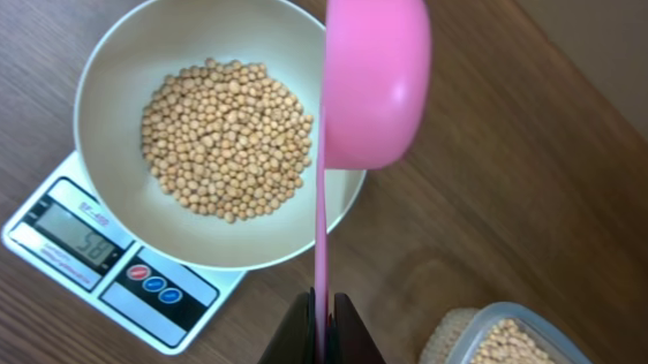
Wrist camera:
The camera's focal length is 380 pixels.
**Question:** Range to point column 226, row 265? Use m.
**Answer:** 0.211 metres

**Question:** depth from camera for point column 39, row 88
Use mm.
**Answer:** 275 millimetres

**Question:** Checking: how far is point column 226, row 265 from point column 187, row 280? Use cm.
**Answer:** 8.6 centimetres

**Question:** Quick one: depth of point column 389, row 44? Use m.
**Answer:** 0.104 metres

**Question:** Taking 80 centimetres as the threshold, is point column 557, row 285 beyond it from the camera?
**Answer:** Nope

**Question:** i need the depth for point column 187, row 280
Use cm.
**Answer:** 27.8 centimetres

